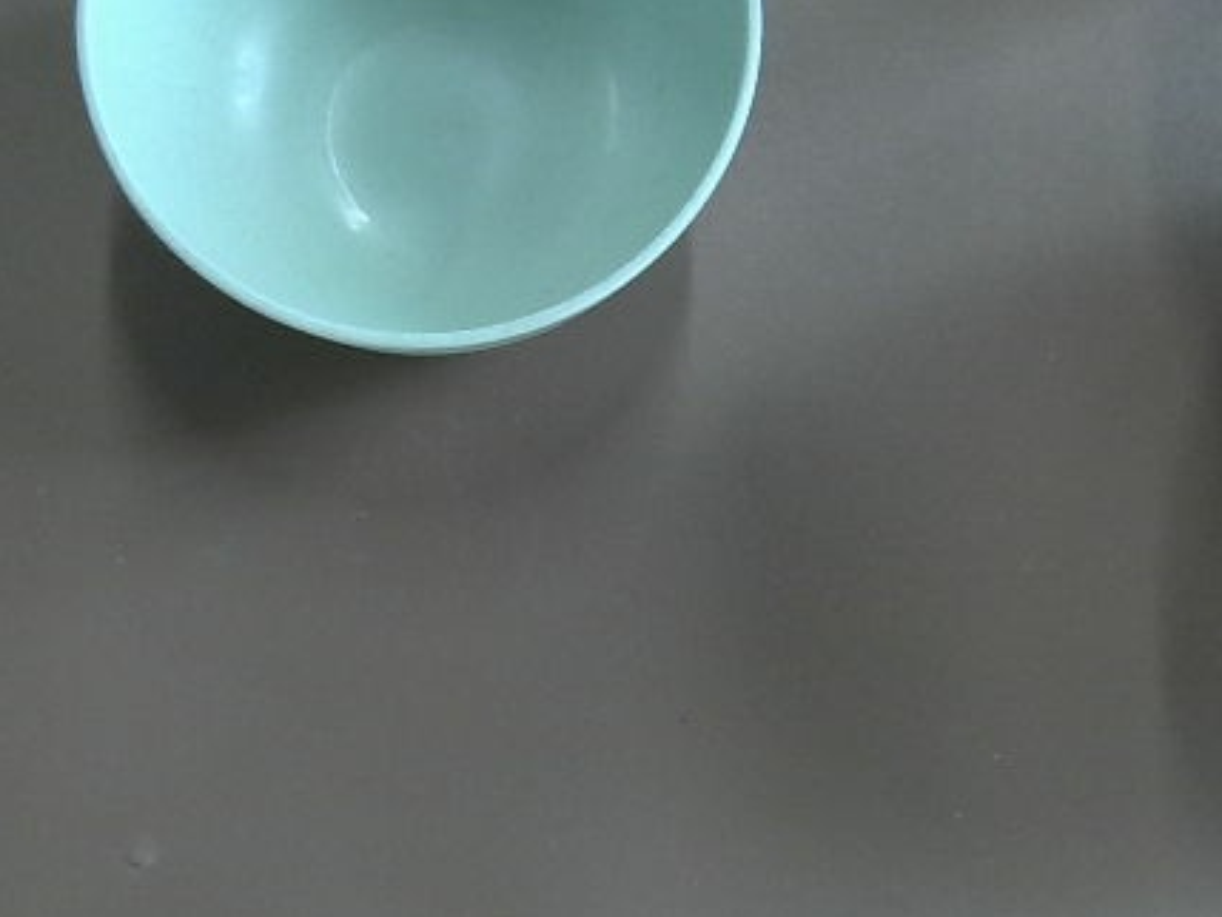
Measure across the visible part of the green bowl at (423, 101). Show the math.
Actual span ≈ 12.8 cm
Edge pixels: (86, 108), (750, 108)
Span in the image = 750 - 86 = 664 px
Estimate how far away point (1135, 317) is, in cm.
31.4
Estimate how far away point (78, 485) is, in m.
0.30
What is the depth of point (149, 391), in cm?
30.6
